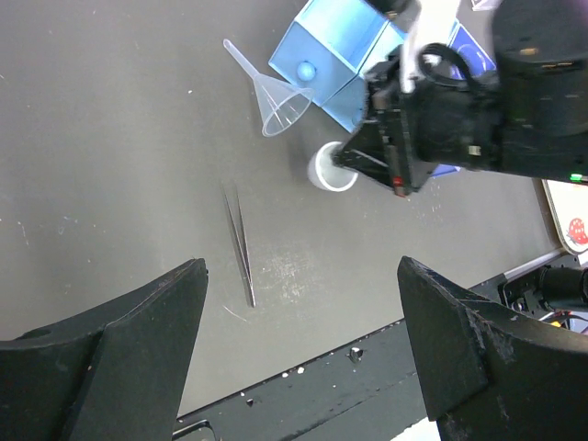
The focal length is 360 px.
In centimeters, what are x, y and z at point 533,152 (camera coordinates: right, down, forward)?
(13.4, -3.9, 20.2)

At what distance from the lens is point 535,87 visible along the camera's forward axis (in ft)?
0.51

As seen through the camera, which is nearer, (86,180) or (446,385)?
(446,385)

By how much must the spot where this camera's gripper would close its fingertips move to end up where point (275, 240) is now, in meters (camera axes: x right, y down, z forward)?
(-0.025, 0.000, 0.214)

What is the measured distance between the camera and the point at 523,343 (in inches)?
2.52

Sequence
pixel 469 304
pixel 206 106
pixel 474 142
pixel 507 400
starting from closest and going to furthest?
pixel 507 400, pixel 469 304, pixel 474 142, pixel 206 106

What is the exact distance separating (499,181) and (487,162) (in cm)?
35.5

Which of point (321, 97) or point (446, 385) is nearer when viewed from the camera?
point (446, 385)

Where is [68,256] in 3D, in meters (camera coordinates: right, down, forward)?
(-0.184, 0.028, 0.283)

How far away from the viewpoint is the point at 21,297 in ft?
0.88

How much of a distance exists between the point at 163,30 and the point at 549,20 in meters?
0.32

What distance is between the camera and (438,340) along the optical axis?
0.341ft

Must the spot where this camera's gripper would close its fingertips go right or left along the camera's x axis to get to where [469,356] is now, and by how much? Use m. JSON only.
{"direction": "right", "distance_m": 0.039}

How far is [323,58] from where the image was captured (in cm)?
33.7

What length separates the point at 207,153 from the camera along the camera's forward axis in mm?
343

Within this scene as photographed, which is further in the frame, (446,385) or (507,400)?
(446,385)

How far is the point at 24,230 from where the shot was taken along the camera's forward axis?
27.2 cm

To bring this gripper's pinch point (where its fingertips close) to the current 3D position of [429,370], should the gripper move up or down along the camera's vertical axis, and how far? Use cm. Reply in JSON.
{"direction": "down", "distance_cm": 2.8}

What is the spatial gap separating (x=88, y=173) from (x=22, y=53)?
0.11m

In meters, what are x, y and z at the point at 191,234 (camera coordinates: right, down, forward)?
(-0.098, 0.012, 0.327)

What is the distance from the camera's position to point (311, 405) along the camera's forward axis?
0.36 meters

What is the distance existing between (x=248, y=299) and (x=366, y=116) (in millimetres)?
198

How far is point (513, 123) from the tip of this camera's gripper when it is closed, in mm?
138

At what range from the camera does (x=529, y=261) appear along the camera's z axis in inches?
21.25

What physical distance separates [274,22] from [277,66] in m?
0.05

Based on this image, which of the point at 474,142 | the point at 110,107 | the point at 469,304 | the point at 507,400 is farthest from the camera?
the point at 110,107

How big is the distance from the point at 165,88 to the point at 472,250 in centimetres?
42.6
